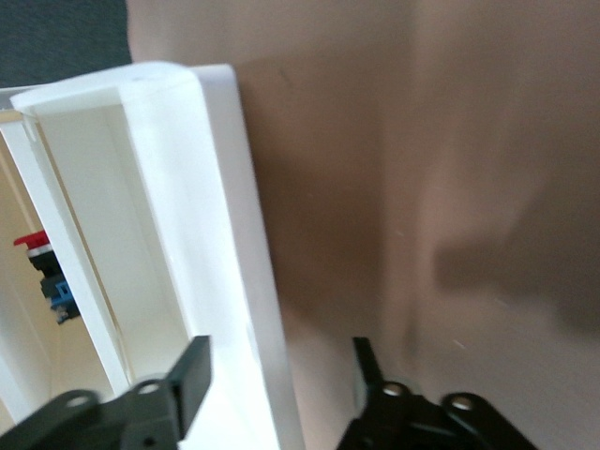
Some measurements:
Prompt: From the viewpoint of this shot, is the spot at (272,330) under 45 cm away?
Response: Yes.

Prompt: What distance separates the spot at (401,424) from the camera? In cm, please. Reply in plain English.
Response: The distance between the lens and the spot at (401,424) is 9.4 cm.

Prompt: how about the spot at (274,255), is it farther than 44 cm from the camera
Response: No.

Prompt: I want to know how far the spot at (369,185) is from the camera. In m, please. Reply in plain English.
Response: The depth of the spot at (369,185) is 0.190 m.

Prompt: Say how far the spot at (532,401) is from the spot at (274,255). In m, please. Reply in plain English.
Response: Going straight from the spot at (532,401) to the spot at (274,255) covers 0.227 m.

